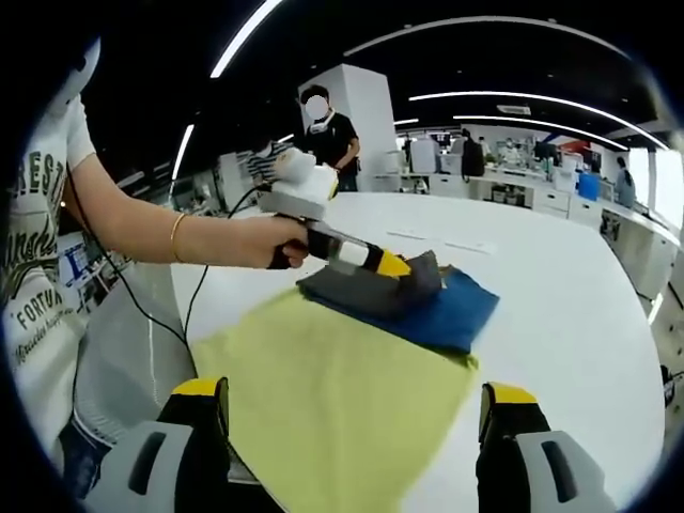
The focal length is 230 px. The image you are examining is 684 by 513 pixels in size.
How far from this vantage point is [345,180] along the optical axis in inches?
66.50

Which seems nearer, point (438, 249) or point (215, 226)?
point (215, 226)

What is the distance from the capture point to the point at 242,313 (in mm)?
381

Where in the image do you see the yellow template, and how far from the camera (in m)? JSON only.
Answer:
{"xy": [331, 401], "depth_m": 0.209}

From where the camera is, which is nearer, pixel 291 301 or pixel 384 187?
pixel 291 301

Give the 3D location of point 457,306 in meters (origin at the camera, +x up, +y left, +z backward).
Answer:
(-0.045, -0.159, -0.308)

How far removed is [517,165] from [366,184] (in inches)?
154.79

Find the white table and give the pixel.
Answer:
(566, 310)

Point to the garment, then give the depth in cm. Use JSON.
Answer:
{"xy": [439, 305], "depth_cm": 32.0}

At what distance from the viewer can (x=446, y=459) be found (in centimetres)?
13.2

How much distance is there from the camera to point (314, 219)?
22.3cm

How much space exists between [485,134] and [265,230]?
20.215ft

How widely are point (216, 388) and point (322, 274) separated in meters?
0.38

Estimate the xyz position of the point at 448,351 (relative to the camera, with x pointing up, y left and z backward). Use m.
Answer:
(-0.090, -0.117, -0.244)

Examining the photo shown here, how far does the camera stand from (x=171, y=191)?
386.0cm

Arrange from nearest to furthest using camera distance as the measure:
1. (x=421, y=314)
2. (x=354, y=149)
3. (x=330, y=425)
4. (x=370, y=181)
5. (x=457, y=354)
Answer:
(x=330, y=425) < (x=457, y=354) < (x=421, y=314) < (x=354, y=149) < (x=370, y=181)

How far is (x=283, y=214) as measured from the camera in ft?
0.72

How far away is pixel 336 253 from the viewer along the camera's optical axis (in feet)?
0.68

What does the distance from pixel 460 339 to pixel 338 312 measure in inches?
7.13

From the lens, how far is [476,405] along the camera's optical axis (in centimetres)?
16.7
